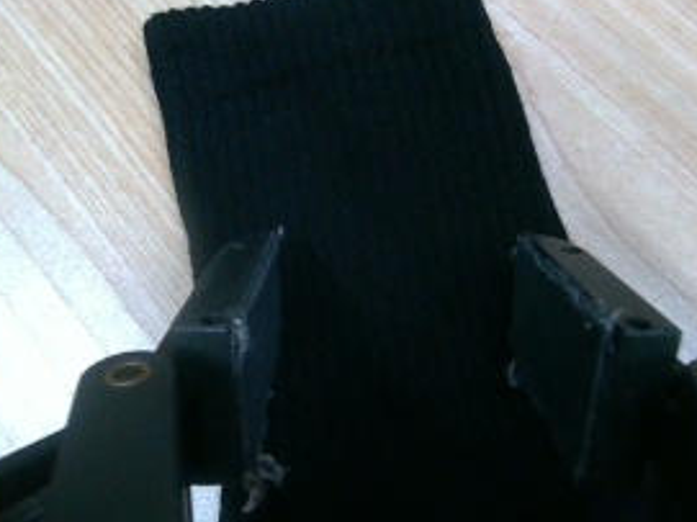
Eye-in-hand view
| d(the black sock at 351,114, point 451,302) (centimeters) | 4.0 |
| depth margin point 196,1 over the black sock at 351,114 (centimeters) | 2.1 |
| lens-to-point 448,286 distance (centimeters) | 9.7 |
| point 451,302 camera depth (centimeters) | 9.6 |
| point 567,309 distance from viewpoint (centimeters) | 7.7 |
